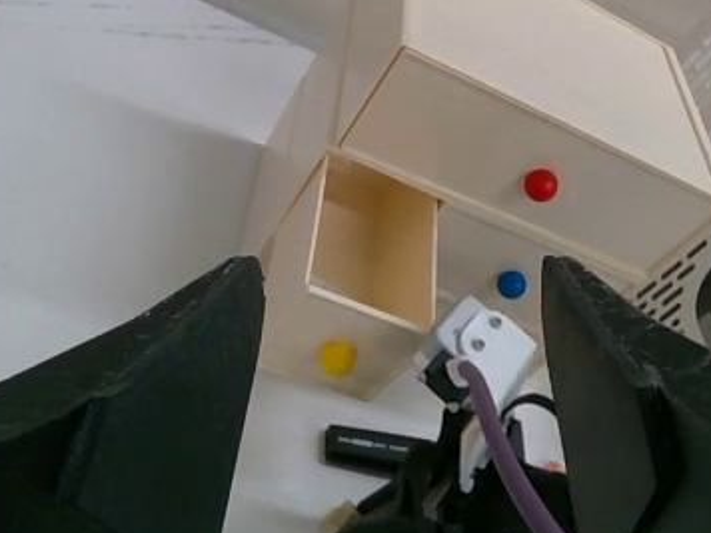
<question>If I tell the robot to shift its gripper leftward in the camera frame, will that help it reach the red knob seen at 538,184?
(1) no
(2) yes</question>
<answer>1</answer>
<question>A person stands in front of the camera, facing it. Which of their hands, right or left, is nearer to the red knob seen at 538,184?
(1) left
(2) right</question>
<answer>1</answer>
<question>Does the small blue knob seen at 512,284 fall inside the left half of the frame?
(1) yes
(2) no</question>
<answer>2</answer>
